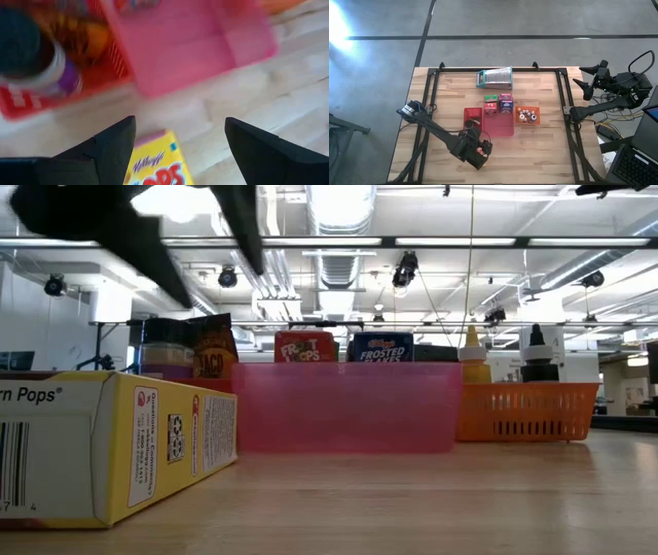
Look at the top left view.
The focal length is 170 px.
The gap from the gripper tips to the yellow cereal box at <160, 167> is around 9cm.
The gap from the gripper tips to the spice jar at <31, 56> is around 10cm.
